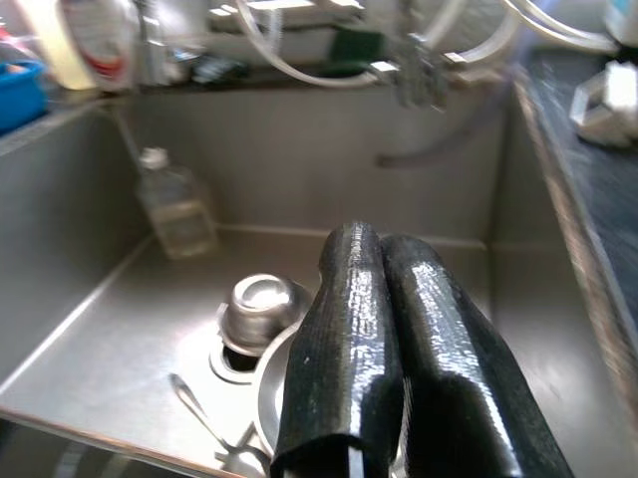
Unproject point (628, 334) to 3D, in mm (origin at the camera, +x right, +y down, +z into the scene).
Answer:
(113, 36, 143)

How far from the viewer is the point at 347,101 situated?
0.464m

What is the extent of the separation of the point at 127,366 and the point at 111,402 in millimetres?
45

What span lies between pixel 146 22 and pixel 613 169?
0.556m

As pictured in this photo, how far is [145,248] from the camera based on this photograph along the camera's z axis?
24.87 inches

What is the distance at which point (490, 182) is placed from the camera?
0.460 meters

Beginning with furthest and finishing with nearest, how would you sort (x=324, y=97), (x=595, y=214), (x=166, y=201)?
(x=166, y=201) → (x=324, y=97) → (x=595, y=214)

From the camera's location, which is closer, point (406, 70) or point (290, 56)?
point (406, 70)

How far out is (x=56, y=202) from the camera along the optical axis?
1.623 ft

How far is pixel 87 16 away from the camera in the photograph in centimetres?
50.2

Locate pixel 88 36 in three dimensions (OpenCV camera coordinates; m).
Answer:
(-0.298, -0.258, 0.513)

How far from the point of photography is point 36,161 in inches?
18.44

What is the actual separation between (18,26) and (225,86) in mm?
354

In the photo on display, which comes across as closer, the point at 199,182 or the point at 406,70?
the point at 406,70

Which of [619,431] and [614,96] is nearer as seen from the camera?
[619,431]

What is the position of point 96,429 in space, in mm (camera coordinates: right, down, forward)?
(-227, 200, 405)

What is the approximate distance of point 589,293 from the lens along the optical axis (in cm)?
17.0

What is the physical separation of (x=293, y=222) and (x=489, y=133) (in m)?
0.296

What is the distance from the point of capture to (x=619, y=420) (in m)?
0.135

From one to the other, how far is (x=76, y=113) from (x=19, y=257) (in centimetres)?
19.7

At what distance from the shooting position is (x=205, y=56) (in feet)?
1.715

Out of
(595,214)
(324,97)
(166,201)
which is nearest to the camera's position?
(595,214)

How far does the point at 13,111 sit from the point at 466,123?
1.716 ft
